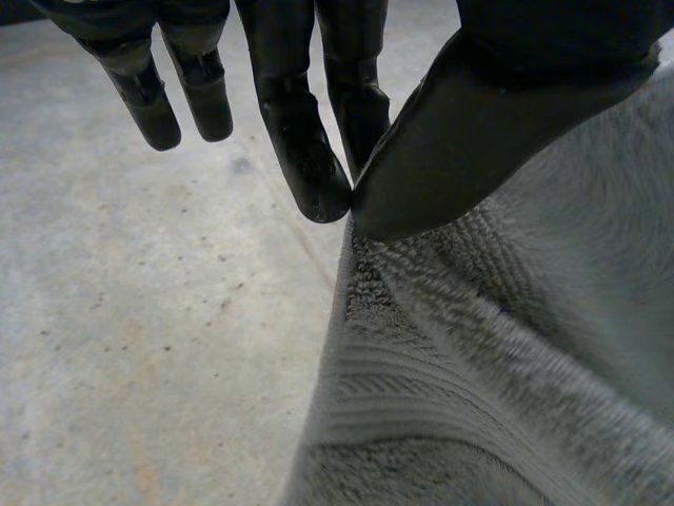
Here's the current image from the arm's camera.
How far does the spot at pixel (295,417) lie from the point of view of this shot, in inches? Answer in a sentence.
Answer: The spot at pixel (295,417) sits 21.9 in from the camera.
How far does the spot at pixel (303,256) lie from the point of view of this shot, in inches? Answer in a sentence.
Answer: The spot at pixel (303,256) sits 28.0 in from the camera.
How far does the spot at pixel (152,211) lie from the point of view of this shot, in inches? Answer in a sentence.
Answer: The spot at pixel (152,211) sits 29.7 in from the camera.
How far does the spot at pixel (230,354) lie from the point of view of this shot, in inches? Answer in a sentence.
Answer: The spot at pixel (230,354) sits 23.8 in from the camera.
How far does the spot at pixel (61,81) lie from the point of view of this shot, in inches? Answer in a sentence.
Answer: The spot at pixel (61,81) sits 38.3 in from the camera.
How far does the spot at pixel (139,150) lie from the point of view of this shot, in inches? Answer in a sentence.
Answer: The spot at pixel (139,150) sits 33.3 in from the camera.
